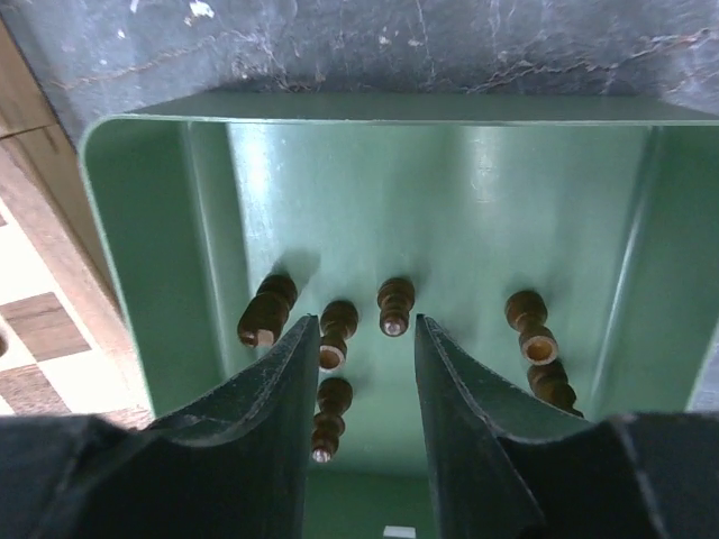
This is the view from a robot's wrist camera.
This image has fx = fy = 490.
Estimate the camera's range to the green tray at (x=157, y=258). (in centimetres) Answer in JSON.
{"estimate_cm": 17.1}
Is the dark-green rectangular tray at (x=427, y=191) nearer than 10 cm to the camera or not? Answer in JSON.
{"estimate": false}
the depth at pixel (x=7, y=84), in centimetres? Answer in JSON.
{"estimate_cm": 17.2}
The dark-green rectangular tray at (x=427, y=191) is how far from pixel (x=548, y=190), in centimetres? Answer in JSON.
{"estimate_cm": 4.6}
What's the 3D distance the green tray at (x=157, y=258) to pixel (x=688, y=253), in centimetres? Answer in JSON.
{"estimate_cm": 17.7}
